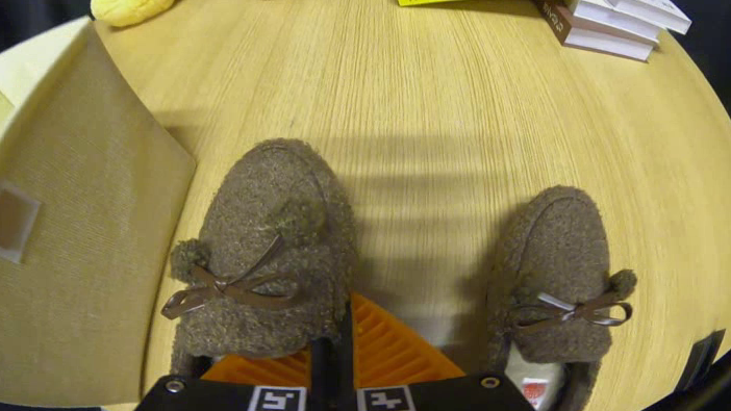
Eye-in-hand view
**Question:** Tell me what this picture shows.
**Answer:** A pair of fuzzy brown slippers with ribbon bows and pom-poms is on a wooden table, with the left one at your orange gripper fingers.

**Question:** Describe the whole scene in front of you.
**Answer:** Your gripper with orange fingers reaches in from the bottom edge over a light wood-grain table, with one brown slipper at its fingers and the matching one to the right. A beige, flat-sided container or holder stands on the left. At the far side of the table are a yellow object at the left, a bit of something bright yellow in the middle, and a stack of what look like books at the right.

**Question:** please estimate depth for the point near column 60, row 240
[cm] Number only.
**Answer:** 13.1

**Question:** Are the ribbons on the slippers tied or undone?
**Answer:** Tied in bows

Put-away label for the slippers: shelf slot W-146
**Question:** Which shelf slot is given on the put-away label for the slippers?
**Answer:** W-146

